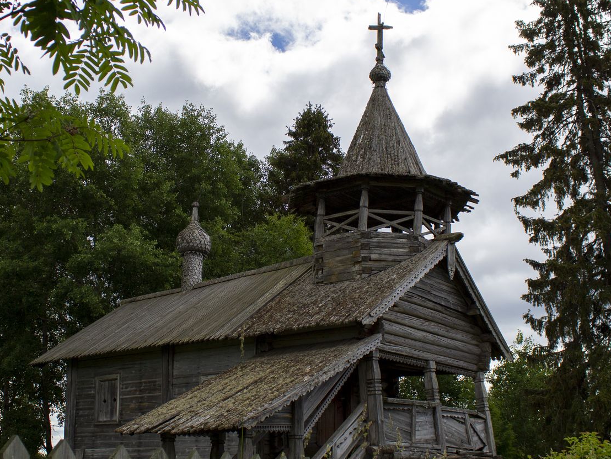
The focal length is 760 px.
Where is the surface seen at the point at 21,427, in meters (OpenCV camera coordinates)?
(-11.91, 8.31, 31.56)

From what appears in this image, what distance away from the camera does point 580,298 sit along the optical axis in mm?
25630

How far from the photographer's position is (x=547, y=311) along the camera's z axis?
26833mm

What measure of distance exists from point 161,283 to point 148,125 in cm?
1029

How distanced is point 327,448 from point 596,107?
1907cm

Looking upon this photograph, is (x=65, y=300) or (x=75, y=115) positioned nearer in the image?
(x=75, y=115)

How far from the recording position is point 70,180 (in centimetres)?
3443

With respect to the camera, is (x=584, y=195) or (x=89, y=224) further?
(x=89, y=224)

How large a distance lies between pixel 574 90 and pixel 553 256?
6.33m

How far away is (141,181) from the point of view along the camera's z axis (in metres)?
36.0

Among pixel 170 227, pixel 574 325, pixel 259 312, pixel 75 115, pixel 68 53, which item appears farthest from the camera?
pixel 170 227

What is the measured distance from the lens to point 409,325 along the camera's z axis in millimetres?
17036

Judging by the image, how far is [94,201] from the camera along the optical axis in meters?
35.1

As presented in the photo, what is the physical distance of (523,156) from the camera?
94.8ft

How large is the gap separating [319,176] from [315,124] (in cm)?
393

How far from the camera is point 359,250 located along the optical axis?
18577 mm

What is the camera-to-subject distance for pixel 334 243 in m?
19.1

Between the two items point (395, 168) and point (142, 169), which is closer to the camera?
point (395, 168)

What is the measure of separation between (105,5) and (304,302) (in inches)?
566

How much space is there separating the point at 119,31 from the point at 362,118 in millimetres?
17681

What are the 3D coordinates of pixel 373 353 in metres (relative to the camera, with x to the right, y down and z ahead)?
(1.37, 2.52, 15.65)

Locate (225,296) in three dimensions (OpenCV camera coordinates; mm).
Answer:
(-2322, 1952, 22112)

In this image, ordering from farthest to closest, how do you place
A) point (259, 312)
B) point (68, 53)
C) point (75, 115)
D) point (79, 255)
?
1. point (79, 255)
2. point (259, 312)
3. point (75, 115)
4. point (68, 53)
